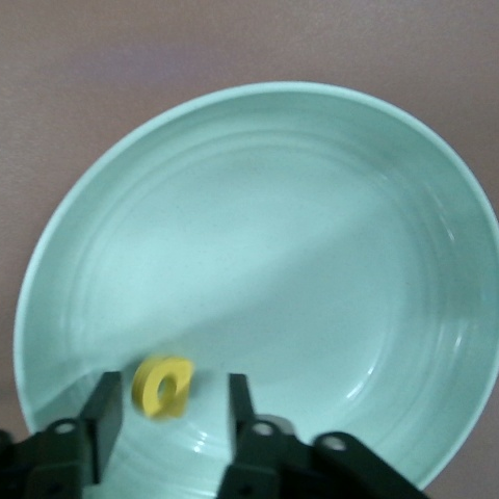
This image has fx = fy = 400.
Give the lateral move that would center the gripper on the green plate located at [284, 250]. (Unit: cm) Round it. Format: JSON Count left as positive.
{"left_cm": -5}
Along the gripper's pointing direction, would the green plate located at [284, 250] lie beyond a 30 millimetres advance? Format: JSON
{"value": false}
